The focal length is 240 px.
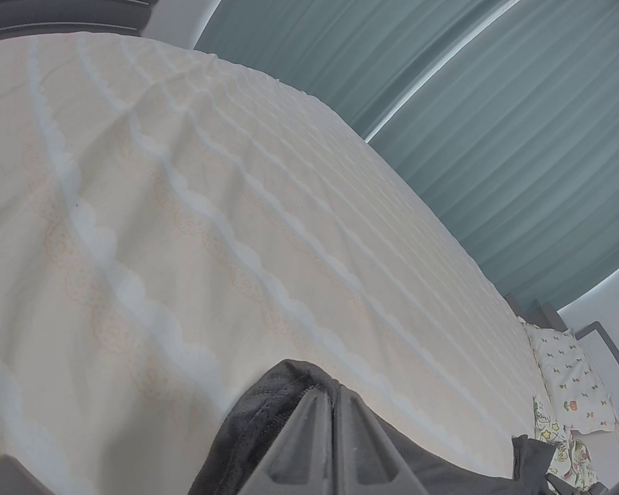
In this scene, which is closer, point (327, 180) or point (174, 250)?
point (174, 250)

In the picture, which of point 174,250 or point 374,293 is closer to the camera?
point 174,250

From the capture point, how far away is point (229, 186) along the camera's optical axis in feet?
0.657

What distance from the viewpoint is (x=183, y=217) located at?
0.148 m

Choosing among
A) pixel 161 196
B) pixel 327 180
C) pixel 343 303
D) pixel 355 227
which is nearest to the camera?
pixel 161 196

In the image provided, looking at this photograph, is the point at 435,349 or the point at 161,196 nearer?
the point at 161,196

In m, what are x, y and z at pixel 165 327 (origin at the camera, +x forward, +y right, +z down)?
(0.100, -0.070, 0.036)

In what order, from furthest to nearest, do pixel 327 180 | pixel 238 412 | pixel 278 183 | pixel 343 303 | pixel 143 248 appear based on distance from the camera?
pixel 327 180 → pixel 278 183 → pixel 343 303 → pixel 143 248 → pixel 238 412

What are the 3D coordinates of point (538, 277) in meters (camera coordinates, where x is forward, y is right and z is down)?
(1.148, 1.535, 0.167)

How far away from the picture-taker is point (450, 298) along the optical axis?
387mm

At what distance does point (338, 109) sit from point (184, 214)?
4.695 ft

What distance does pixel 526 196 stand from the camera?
40.52 inches

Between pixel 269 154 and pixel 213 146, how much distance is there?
8.3 centimetres

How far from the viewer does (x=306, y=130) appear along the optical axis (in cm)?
48.8

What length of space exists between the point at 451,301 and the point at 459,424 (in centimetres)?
24.9

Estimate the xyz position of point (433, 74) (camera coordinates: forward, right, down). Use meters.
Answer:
(1.015, 0.637, -0.957)

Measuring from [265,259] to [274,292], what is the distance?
0.092ft

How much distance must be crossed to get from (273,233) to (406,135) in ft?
4.346

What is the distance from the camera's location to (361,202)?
1.287 feet

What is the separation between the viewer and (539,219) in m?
1.030

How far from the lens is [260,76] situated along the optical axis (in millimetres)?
602

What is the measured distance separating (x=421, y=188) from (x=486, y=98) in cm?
64.1

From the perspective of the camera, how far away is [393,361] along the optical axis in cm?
18.1
